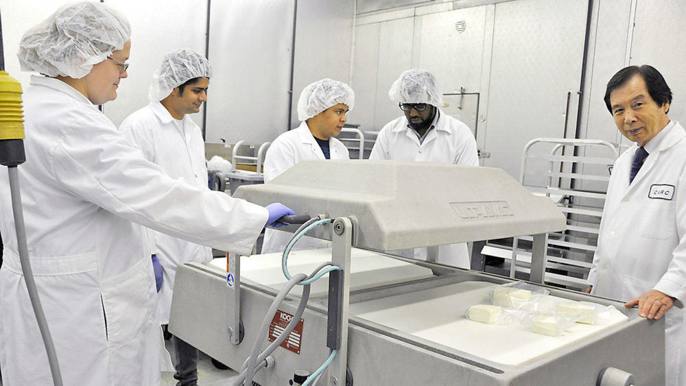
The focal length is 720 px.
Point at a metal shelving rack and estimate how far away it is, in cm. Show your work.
Pixel: (573, 201)
Endpoints: (545, 280), (584, 139)
Span in the image = sqrt((584 - 545)^2 + (280 - 139)^2) = 146 px
Physical span: about 89.3 cm
Depth = focal length * physical span / span in the image = 720 * 89.3 / 146 = 440.4 cm
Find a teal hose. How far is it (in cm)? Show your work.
Pixel: (293, 243)
Endpoints: (298, 284), (315, 221)
Span in the image = sqrt((315 - 298)^2 + (284 - 221)^2) = 65 px
Physical span: about 15.9 cm
Depth = focal length * physical span / span in the image = 720 * 15.9 / 65 = 176.1 cm
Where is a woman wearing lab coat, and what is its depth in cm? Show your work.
Pixel: (308, 145)
Endpoints: (271, 252), (331, 79)
Span in the image = sqrt((331 - 271)^2 + (252 - 79)^2) = 183 px
Physical span: about 82.9 cm
Depth = focal length * physical span / span in the image = 720 * 82.9 / 183 = 326.2 cm
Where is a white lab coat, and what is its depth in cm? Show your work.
Pixel: (177, 165)
Endpoints: (160, 103), (167, 323)
Span in the image = sqrt((167 - 160)^2 + (323 - 103)^2) = 220 px
Physical span: about 90.4 cm
Depth = focal length * physical span / span in the image = 720 * 90.4 / 220 = 295.9 cm
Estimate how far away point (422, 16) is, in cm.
577.4
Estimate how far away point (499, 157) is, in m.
5.237
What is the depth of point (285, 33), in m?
5.804
